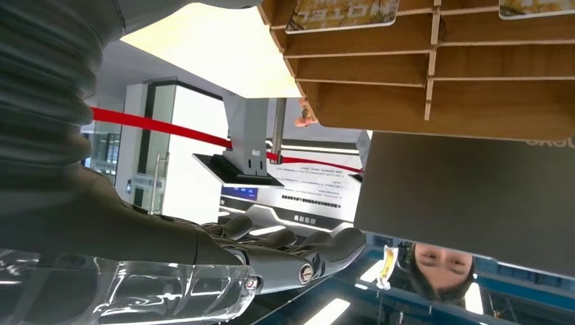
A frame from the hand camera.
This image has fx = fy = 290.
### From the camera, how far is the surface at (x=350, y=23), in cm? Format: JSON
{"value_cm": 12.5}

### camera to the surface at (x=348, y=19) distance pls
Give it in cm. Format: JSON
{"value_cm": 12.6}

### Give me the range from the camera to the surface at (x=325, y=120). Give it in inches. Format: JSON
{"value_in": 9.9}

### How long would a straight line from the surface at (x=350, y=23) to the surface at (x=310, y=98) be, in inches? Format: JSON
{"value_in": 4.6}

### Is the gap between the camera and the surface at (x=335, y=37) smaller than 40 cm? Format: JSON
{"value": true}

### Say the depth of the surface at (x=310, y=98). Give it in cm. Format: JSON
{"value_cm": 24.1}

